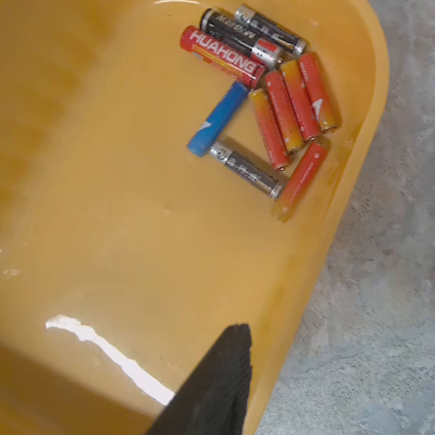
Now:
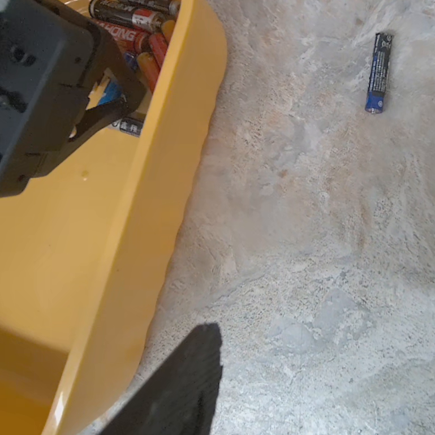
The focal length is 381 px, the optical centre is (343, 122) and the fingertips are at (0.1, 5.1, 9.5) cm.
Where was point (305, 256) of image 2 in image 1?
[401, 342]
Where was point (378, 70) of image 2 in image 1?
out of view
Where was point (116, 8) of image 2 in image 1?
[234, 29]
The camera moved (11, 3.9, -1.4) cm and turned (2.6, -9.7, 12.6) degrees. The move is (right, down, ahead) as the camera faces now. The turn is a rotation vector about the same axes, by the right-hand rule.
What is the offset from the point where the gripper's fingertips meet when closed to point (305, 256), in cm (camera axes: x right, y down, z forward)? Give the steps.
Match in image 1: (401, 342)
Lens distortion: small
With the camera's turn undone = (401, 342) rotated by (-2.6, 9.7, -12.6) degrees = (525, 351)
Parallax in x = 525 - 305 = 220 px
Pixels from centre = 525 - 343 = 182 px
Depth = (focal length * move right - pixels from centre * move ahead) / parallax = (381 * 11 - 182 * (-1.4)) / 220 = (4191 - (-254.8)) / 220 = 4445.8 / 220 = 20.2 cm
Right of the camera ≈ -2.0 cm
Down from the camera ≈ 6.6 cm
Offset = (right, down, depth) - fingertips = (-2.0, 6.6, 20.2) - (0.1, 5.1, 9.5) = (-2.1, 1.5, 10.7) cm
Between the fingers? no
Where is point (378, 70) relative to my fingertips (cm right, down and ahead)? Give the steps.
Match in image 1: out of view, so can't triangulate
Estimated depth ≈ 21.1 cm
Right of the camera ≈ 1.9 cm
Down from the camera ≈ -2.7 cm
Offset = (right, down, depth) - fingertips = (1.9, -2.7, 21.1) - (0.1, 5.1, 9.5) = (1.8, -7.8, 11.6) cm
Between the fingers? no
